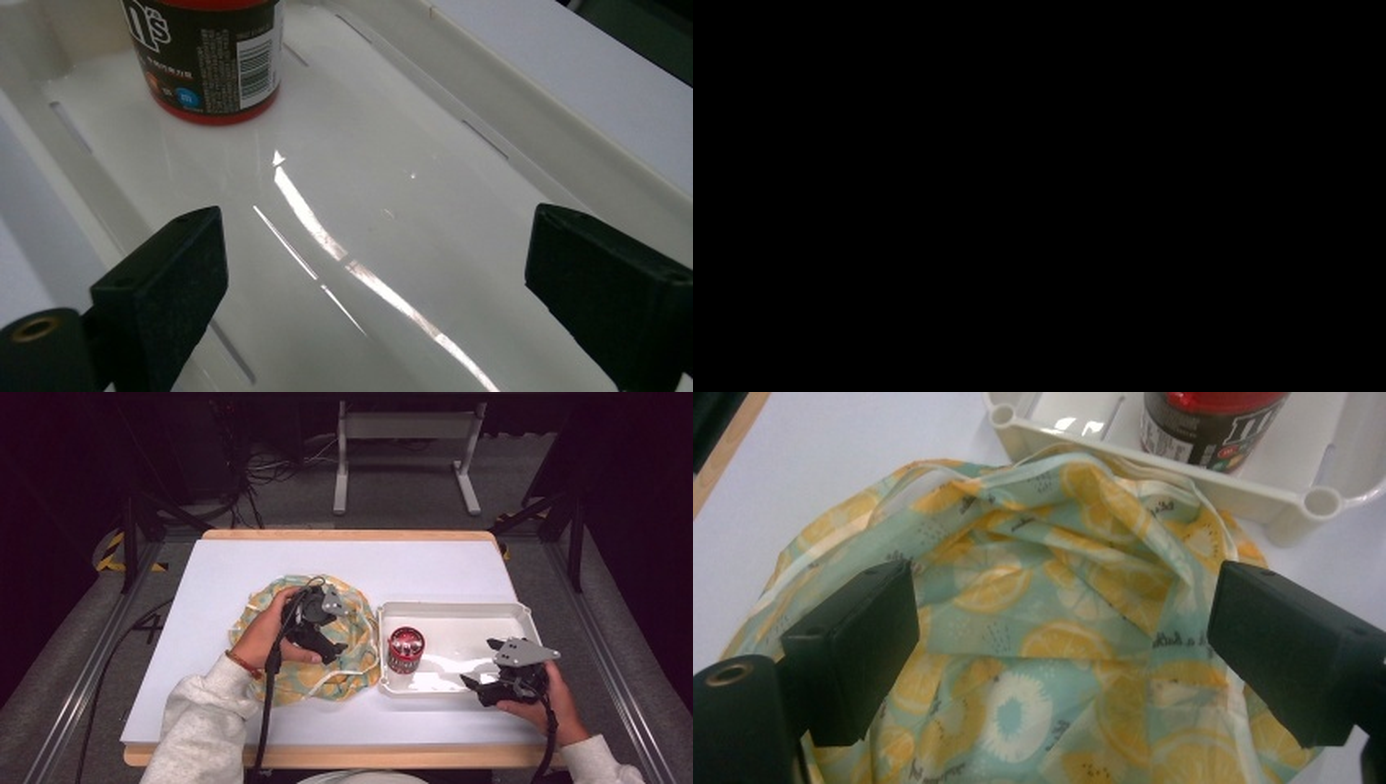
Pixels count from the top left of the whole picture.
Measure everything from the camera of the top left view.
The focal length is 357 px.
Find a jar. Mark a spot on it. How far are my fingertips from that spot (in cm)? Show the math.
Where the fingertips would meet: at (374, 216), depth: about 11.2 cm
Jar: at (206, 56), depth: about 13.9 cm
Forward = object depth - fingertip depth = 13.9 - 11.2 = 2.7 cm
Right of the fingertips: about -6.3 cm
Down from the fingertips: about -6.1 cm
Straight-line distance = sqrt(forward^2 + right^2 + down^2) = sqrt(2.7^2 + (-6.3)^2 + (-6.1)^2) = 9.2 cm
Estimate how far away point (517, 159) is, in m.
0.208
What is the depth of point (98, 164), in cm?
14.9
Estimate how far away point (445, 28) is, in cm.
20.8
